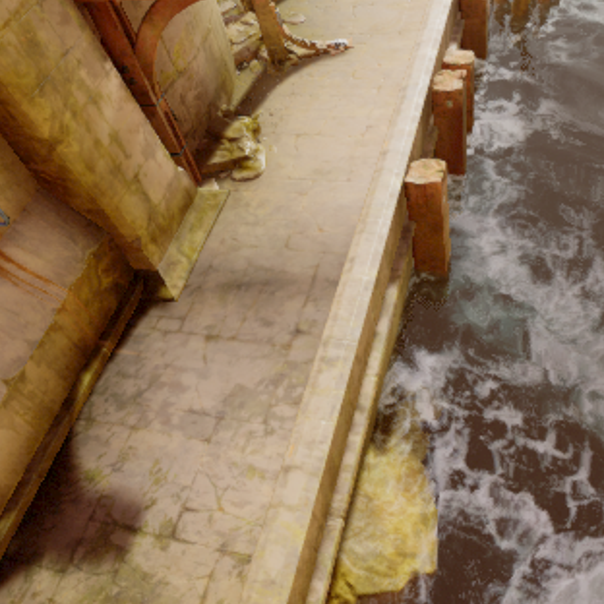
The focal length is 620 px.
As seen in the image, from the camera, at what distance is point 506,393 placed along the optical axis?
7.48 meters

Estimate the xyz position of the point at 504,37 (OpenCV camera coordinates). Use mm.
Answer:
(4016, -5224, 11847)

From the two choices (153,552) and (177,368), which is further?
(177,368)

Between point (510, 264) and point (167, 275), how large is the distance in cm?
486

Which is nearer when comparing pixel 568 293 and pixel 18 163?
pixel 18 163

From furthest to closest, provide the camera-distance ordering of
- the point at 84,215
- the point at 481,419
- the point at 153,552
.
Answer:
the point at 481,419, the point at 84,215, the point at 153,552

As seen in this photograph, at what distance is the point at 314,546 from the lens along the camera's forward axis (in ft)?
16.5

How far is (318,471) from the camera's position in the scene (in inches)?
191

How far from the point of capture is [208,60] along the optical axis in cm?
750

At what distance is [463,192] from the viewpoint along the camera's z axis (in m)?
8.81

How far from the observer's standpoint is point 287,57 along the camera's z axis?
8.44 meters

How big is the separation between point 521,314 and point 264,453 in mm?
4533

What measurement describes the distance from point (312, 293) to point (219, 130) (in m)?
2.76

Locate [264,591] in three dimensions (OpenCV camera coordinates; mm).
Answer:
(-249, 2021, 4419)

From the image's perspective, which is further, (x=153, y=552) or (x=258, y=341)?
(x=258, y=341)

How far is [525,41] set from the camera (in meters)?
11.6

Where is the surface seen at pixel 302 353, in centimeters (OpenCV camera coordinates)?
(3, 45, 558)

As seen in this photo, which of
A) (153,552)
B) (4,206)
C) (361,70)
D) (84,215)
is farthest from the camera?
(361,70)

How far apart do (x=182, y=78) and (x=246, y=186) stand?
1403 millimetres

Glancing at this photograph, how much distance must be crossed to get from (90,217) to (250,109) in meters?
2.99

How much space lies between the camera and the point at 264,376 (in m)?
5.52

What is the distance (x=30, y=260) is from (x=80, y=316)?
2.15 feet

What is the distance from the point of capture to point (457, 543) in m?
6.61
